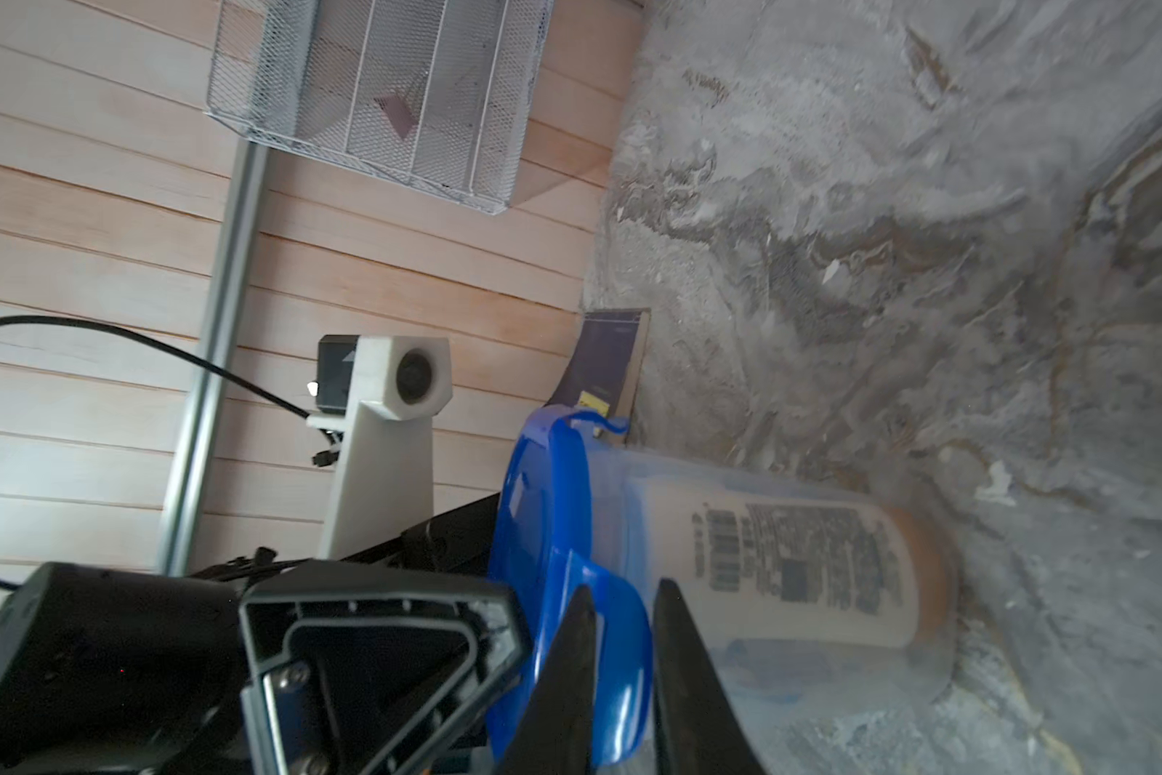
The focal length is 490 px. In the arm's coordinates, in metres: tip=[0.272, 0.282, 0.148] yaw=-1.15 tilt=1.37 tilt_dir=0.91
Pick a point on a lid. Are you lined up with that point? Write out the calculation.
Lid: pixel (623, 651)
Spot straight below the gripper: (1054, 637)
Offset right in the picture ≈ -0.007 m
Offset up in the picture ≈ -0.007 m
Picture right, in the arm's axes = (cos(yaw), sin(yaw)) = (cos(-1.15), sin(-1.15)) = (0.408, -0.913)
Picture up, in the arm's axes = (-sin(yaw), cos(yaw)) = (0.913, 0.408)
Move = offset right × picture right + offset up × picture up = -0.007 × (0.408, -0.913) + (-0.007) × (0.913, 0.408) = (-0.009, 0.004) m
Target = tip + move = (0.272, 0.282) + (-0.009, 0.004) = (0.263, 0.286) m
Distance to move = √((-0.009)² + 0.004²) = 0.010 m
Lined up (within 0.02 m)? 0.010 < 0.02, so yes
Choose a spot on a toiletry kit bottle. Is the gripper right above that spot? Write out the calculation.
Toiletry kit bottle: pixel (790, 558)
Spot straight below the gripper: (1054, 637)
Offset right in the picture ≈ -0.018 m
Offset up in the picture ≈ 0.016 m
Picture right, in the arm's axes = (cos(yaw), sin(yaw)) = (cos(-1.15), sin(-1.15)) = (0.408, -0.913)
Picture up, in the arm's axes = (-sin(yaw), cos(yaw)) = (0.913, 0.408)
Move = offset right × picture right + offset up × picture up = -0.018 × (0.408, -0.913) + 0.016 × (0.913, 0.408) = (0.007, 0.023) m
Target = tip + move = (0.272, 0.282) + (0.007, 0.023) = (0.279, 0.305) m
Distance to move = √(0.007² + 0.023²) = 0.024 m
Lined up (within 0.02 m)? 0.024 ≥ 0.02, so no
